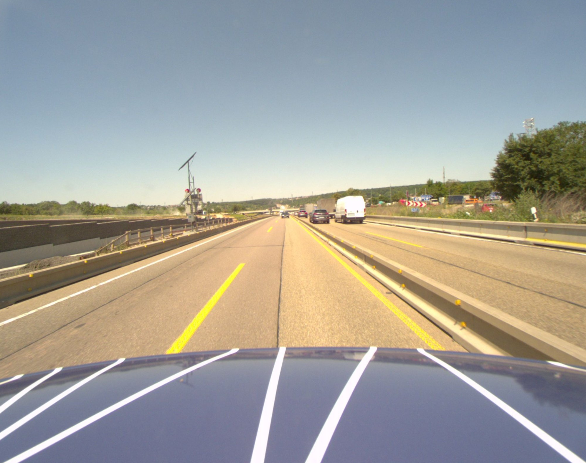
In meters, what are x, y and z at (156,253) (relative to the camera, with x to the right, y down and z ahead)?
(-5.62, 0.88, 10.81)

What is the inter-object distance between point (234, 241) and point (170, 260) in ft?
17.0

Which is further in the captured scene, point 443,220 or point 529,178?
point 529,178

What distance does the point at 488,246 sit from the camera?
11013mm

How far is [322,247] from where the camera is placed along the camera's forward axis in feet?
38.9

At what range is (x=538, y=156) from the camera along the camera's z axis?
94.6 ft

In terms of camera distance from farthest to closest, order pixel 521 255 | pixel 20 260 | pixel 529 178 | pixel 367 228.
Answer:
pixel 20 260, pixel 529 178, pixel 367 228, pixel 521 255

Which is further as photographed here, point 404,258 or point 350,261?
point 404,258

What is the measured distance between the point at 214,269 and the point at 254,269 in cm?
125

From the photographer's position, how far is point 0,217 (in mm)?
74888

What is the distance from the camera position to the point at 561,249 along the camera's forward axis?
8988 mm

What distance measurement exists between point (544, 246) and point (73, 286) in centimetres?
1436

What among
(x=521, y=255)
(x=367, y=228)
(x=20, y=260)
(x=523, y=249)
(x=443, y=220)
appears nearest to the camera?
(x=521, y=255)

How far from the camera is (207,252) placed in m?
11.4

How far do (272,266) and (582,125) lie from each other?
8312 cm

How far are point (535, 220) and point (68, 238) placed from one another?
5622 centimetres

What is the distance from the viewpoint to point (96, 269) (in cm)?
740

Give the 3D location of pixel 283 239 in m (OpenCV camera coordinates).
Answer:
(-0.58, 0.44, 14.89)

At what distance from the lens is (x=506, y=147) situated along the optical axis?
103 feet

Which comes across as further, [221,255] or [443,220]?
[443,220]

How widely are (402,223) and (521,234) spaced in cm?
1054

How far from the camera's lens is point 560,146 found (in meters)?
28.8

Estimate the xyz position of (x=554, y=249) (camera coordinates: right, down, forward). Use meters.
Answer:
(8.54, 0.57, 9.19)
